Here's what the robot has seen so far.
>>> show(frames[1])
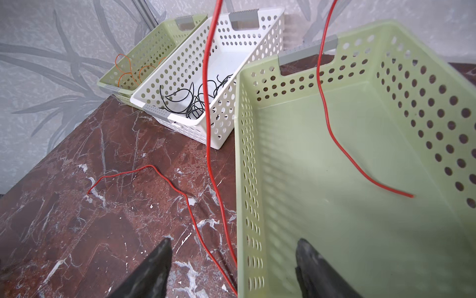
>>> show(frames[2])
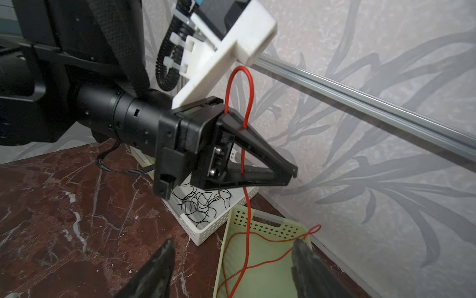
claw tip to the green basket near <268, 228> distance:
0.417 m
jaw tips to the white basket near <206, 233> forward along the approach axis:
0.222 m
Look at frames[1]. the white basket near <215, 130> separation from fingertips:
0.200 m
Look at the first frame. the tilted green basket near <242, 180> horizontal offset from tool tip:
0.012 m right
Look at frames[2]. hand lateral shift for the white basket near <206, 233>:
0.060 m left
